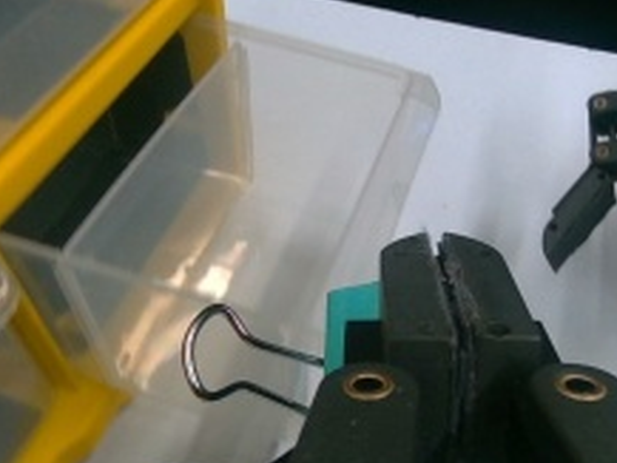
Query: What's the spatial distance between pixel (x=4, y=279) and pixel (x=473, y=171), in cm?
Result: 24.8 cm
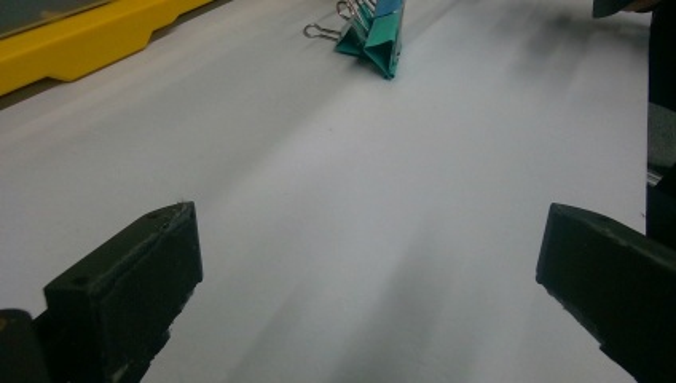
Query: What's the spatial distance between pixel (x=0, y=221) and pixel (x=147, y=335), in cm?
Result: 13.0 cm
